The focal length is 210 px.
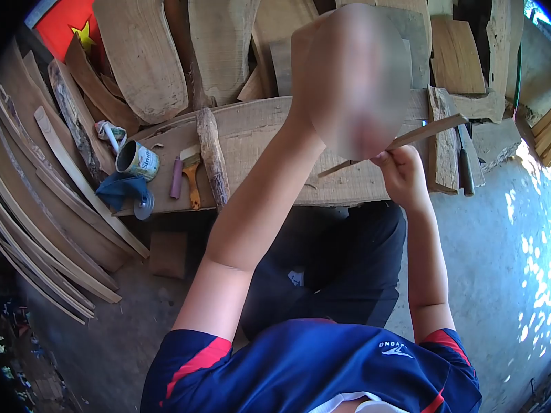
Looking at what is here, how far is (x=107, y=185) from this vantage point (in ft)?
1.612

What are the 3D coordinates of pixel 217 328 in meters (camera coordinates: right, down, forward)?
(-0.065, 0.130, 0.195)

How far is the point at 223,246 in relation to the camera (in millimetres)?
250

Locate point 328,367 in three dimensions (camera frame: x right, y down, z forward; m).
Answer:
(0.059, 0.185, 0.186)

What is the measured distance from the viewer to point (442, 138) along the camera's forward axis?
1.340ft

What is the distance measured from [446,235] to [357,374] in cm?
78.1

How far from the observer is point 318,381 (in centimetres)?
16.4

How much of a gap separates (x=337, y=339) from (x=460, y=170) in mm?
549

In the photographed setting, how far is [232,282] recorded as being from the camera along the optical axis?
0.824 feet

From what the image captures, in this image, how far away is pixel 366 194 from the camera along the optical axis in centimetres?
46.6

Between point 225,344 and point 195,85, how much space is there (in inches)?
28.88

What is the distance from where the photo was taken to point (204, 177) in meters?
0.549

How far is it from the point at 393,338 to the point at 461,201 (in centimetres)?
84.0

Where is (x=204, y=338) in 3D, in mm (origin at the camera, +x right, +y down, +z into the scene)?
(-75, 134, 176)

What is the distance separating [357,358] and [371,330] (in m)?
0.077

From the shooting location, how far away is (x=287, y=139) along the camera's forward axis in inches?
6.67

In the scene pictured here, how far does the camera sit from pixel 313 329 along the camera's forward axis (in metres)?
0.267
